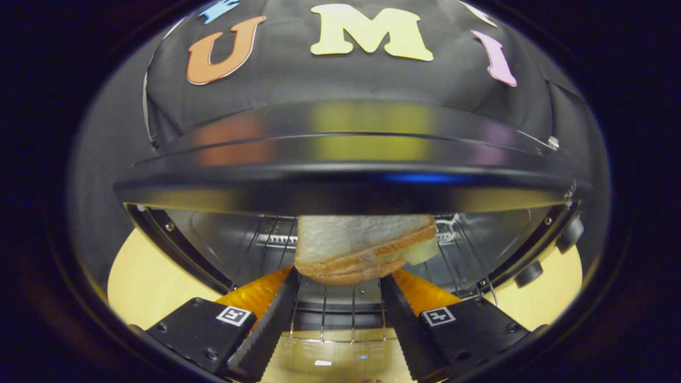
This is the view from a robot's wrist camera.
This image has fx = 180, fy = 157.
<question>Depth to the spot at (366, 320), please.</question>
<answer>About 13.5 cm.</answer>
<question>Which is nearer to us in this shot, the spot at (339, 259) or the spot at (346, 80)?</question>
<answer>The spot at (339, 259).</answer>
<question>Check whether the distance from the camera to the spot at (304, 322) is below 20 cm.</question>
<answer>Yes.</answer>
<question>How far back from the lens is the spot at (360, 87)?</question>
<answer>About 38.1 cm.</answer>
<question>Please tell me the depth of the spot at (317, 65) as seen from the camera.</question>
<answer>About 35.2 cm.</answer>
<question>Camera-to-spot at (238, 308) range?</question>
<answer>About 6.9 cm.</answer>
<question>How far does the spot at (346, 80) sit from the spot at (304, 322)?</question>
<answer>About 52.5 cm.</answer>
